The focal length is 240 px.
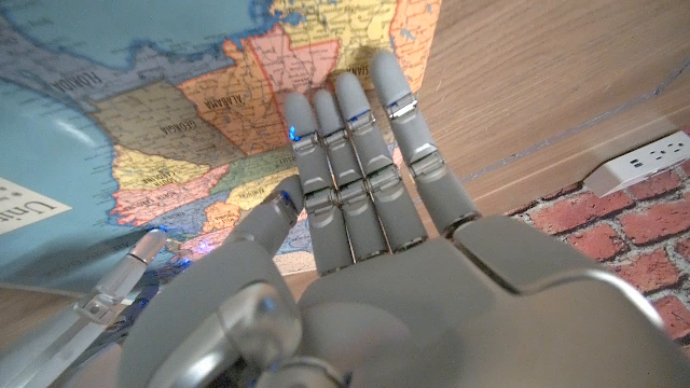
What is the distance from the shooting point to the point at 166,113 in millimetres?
135

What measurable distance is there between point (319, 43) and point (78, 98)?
12.0 cm

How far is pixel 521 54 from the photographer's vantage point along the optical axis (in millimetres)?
185

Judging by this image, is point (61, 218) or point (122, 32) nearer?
point (122, 32)

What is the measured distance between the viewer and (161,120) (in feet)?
0.447

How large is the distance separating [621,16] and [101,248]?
1.506ft

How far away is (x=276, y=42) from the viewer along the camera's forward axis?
0.402 feet

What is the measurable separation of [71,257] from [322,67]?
10.13 inches

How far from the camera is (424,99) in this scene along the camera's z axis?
19.0 centimetres

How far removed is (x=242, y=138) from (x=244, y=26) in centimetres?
6.6

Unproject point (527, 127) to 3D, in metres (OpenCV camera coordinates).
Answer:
(0.216, -0.077, 0.276)

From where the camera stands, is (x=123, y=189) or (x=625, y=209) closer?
(x=123, y=189)

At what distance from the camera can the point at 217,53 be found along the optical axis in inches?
4.66

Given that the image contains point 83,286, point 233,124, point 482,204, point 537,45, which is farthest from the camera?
point 482,204

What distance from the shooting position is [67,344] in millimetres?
144

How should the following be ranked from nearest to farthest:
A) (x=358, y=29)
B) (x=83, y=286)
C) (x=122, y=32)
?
(x=122, y=32) → (x=358, y=29) → (x=83, y=286)

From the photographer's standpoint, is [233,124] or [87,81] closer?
[87,81]

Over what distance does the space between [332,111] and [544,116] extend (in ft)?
0.890

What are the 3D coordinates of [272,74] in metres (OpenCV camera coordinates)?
(-0.038, -0.065, 0.135)

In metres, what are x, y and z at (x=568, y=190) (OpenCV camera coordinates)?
(0.513, -0.021, 0.537)

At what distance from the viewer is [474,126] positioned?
24.2cm

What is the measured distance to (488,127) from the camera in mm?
251

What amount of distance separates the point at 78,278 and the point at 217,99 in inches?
9.56
